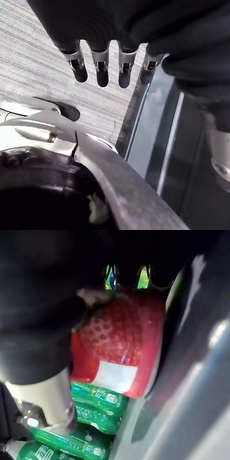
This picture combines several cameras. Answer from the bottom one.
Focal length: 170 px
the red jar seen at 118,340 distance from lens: 87 millimeters.
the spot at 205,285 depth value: 70 millimeters.
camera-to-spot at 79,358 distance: 91 millimeters.
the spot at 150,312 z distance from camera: 91 millimeters.
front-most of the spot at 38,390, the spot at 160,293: The spot at 38,390.
